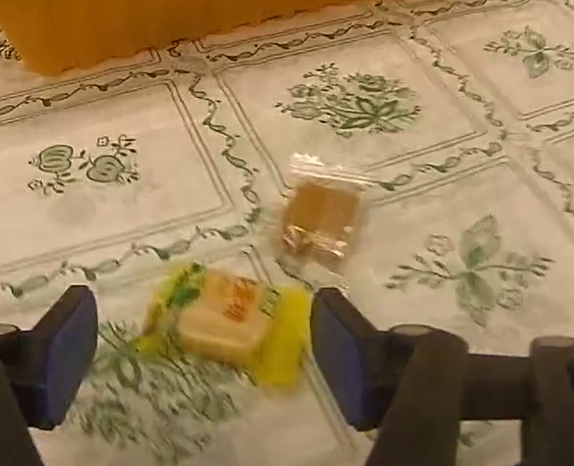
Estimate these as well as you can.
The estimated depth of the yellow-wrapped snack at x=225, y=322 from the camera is 18 centimetres.
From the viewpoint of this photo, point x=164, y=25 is 25 centimetres away.
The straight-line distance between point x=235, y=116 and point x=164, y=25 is 5 centimetres.
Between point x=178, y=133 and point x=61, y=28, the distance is 6 centimetres.
